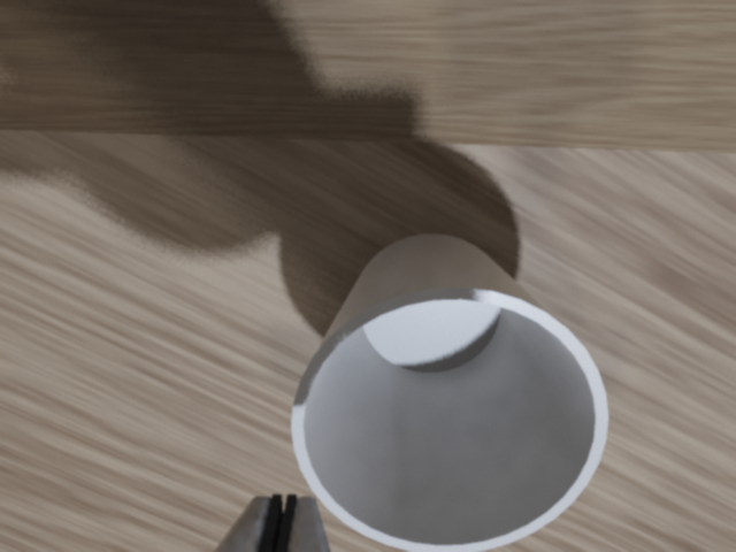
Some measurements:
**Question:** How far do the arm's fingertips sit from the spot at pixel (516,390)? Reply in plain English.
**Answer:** 10.0 cm, roughly.

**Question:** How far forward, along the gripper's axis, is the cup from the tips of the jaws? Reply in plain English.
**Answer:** Close to 8.8 cm.

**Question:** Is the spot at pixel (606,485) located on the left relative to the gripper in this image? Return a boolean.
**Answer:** false

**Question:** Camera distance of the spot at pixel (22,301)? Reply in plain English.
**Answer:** About 23.8 cm from the camera.

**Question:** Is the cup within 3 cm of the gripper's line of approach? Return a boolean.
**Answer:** false

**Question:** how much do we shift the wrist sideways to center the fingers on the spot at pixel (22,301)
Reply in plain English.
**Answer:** Something like 11.0 cm to the left.

